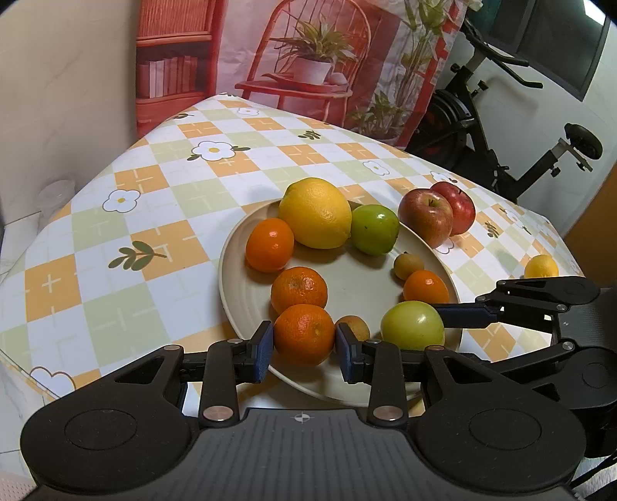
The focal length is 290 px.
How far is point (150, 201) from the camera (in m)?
0.25
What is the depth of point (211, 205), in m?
0.27
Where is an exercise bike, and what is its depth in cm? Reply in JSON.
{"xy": [440, 138], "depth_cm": 124.3}
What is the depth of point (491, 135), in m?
1.24
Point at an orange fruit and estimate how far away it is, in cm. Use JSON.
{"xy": [303, 329], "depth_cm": 14.6}
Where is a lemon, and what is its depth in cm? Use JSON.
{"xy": [316, 211], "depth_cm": 21.9}
